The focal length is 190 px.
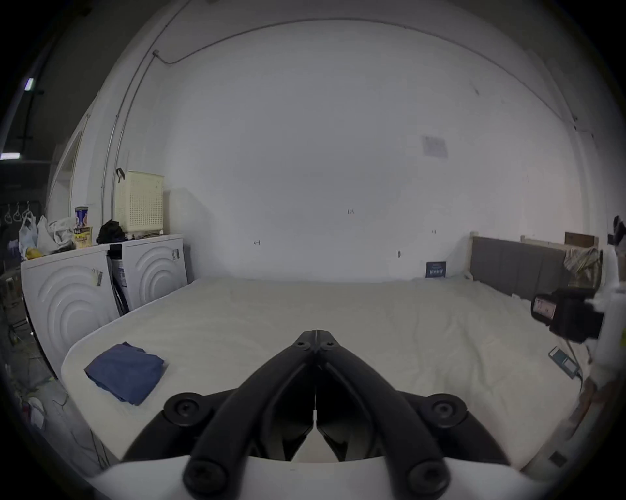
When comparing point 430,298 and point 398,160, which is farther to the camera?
point 398,160

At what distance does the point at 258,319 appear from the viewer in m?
0.663

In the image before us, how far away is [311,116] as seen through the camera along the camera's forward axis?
1099 millimetres

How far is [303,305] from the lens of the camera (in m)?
0.813

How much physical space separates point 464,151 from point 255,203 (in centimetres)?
166.2

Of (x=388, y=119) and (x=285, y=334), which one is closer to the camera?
(x=285, y=334)

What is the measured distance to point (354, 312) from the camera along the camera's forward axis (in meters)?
0.740

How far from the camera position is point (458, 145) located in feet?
3.283

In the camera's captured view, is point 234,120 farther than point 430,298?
Yes

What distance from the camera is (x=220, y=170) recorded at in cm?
121.4

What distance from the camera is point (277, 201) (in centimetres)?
120.5

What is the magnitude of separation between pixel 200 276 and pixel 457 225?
2.050 metres

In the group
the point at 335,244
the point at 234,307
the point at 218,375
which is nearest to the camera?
the point at 218,375

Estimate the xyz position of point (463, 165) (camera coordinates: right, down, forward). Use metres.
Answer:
(1.157, -0.654, 1.024)

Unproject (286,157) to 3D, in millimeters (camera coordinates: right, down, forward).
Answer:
(-184, -637, 1159)

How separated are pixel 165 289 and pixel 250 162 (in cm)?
106.2

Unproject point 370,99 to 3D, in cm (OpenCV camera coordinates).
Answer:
(41.9, -111.9, 103.0)

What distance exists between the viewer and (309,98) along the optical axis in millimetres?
1077

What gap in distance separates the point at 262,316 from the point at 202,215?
40.87 inches

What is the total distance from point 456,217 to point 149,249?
81.83 inches

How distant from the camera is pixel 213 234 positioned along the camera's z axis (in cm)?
128.3

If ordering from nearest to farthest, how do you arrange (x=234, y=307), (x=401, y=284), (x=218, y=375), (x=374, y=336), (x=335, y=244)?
(x=218, y=375), (x=374, y=336), (x=234, y=307), (x=401, y=284), (x=335, y=244)

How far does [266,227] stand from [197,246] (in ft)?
2.058
